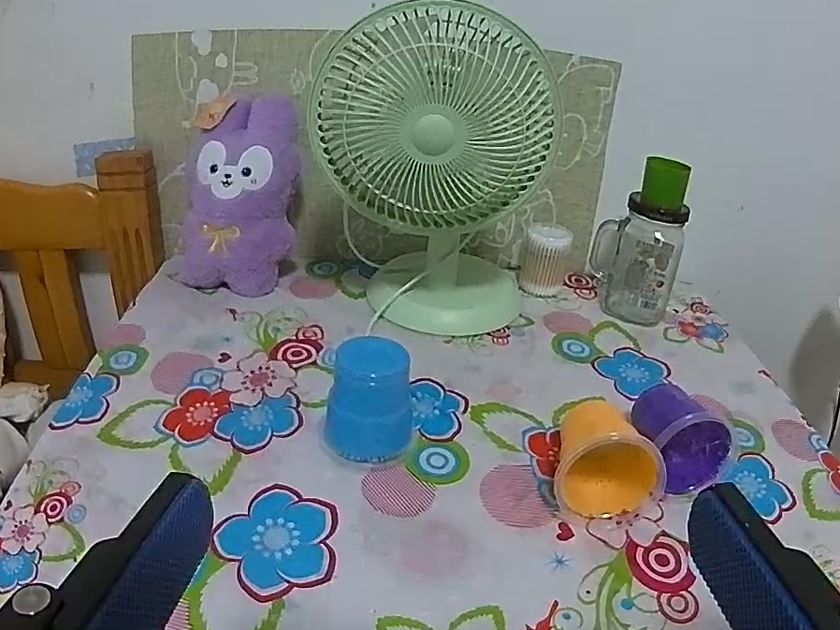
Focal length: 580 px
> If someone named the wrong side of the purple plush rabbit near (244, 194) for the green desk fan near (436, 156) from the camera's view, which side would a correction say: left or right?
right
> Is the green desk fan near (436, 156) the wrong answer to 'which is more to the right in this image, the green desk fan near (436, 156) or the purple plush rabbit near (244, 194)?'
no
